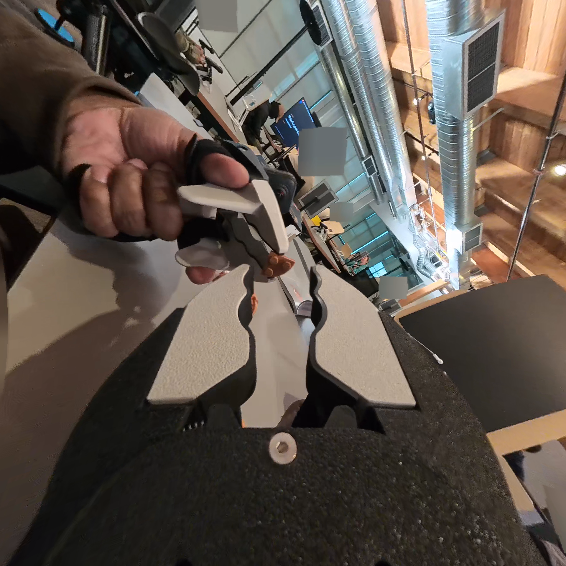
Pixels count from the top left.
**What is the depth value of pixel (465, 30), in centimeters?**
197.7 cm

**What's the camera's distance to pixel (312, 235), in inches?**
103.9 in

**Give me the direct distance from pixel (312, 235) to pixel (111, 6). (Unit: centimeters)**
235.0 cm

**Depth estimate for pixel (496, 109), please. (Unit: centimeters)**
273.0 cm

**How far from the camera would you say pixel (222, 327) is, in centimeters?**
8.4 cm

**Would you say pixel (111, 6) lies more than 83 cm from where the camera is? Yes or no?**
No

